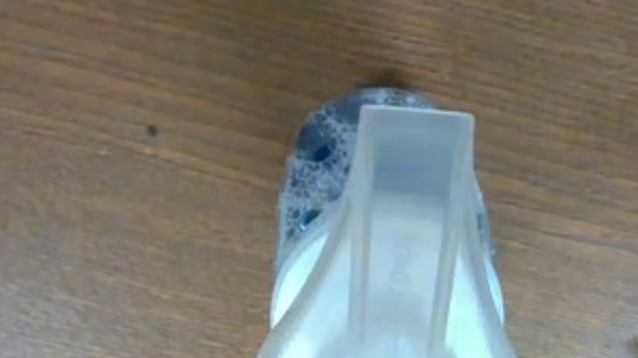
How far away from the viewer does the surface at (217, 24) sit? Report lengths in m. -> ~0.246 m
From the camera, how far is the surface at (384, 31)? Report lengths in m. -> ~0.240 m
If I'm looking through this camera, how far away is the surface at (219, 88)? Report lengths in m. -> ~0.248 m
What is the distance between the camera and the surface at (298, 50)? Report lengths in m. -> ~0.244 m
